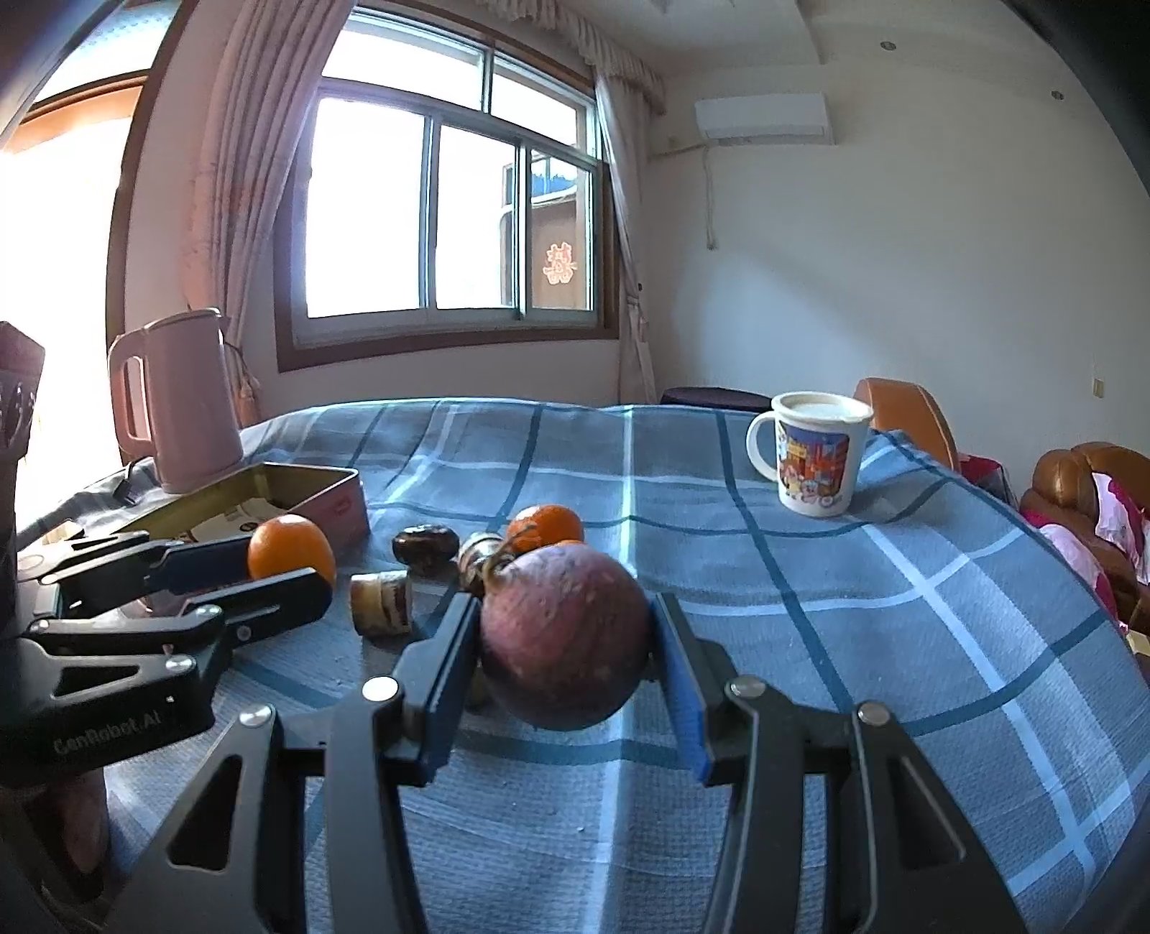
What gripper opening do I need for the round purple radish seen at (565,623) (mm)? roughly 42 millimetres
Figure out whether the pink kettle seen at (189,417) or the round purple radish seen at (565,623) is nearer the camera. the round purple radish
